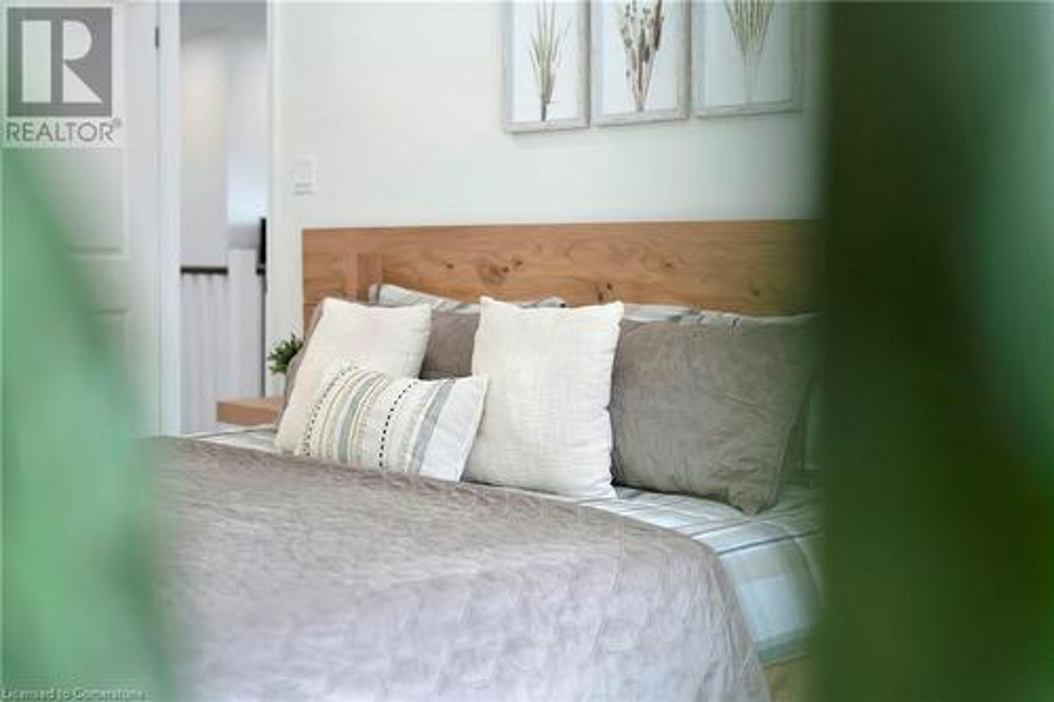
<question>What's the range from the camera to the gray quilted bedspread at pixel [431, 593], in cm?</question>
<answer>approximately 441.1 centimeters</answer>
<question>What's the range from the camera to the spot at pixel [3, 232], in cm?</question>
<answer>approximately 214.4 centimeters</answer>
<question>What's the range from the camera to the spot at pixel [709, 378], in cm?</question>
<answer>approximately 550.4 centimeters</answer>
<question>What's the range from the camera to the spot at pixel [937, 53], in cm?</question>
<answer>approximately 213.8 centimeters</answer>
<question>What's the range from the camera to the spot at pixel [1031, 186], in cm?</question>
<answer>approximately 214.9 centimeters</answer>
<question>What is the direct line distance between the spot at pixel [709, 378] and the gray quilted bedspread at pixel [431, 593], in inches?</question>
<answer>approximately 52.8 inches</answer>
